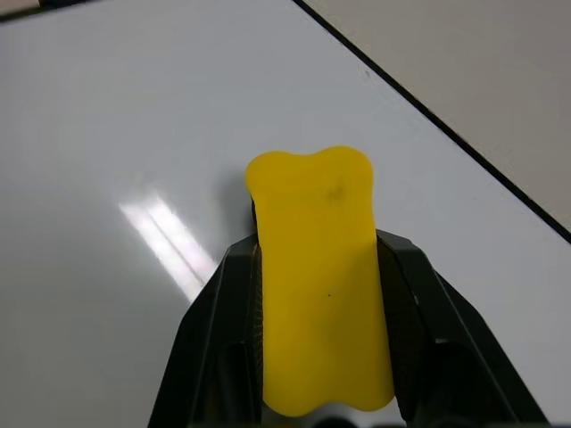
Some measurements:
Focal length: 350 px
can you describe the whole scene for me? two black gripper fingers come in from the bottom, with a smooth yellow object between them. below is a glossy pale surface with a bright streak of reflected light on it. a dark line runs along its edge at the upper right, with a beige area beyond.
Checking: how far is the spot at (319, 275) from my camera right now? The z-distance from the camera to the spot at (319, 275) is 86 millimetres.
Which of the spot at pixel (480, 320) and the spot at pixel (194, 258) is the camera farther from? Between the spot at pixel (480, 320) and the spot at pixel (194, 258), the greater distance from the camera belongs to the spot at pixel (194, 258).
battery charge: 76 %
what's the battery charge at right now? the battery charge is at 76 %.
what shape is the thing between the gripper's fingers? it's a long, flat-looking shape with rounded corners and a shallow dip in the far end.
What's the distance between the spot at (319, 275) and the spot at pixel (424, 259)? In the real scene, the spot at (319, 275) and the spot at pixel (424, 259) are separated by 24 millimetres, point to point.
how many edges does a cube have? a cube has 12 edges.
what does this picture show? a black gripper has a yellow object between its fingers, above a shiny whitish surface.
